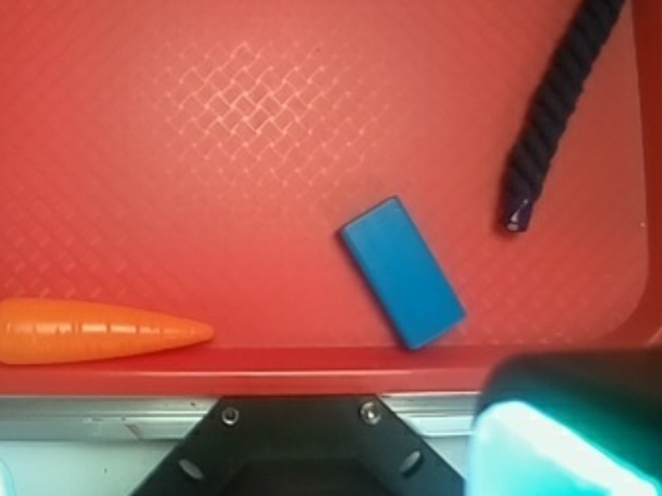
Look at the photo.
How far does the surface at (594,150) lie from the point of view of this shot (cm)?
Approx. 31.5 centimetres.
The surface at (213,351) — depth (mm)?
Approx. 283 millimetres.
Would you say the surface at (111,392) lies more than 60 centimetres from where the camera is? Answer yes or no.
No.
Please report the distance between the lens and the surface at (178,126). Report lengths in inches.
Approx. 11.3 inches.
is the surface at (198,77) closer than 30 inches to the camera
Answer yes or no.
Yes.
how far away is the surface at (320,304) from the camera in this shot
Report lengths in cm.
Approx. 29.3 centimetres.
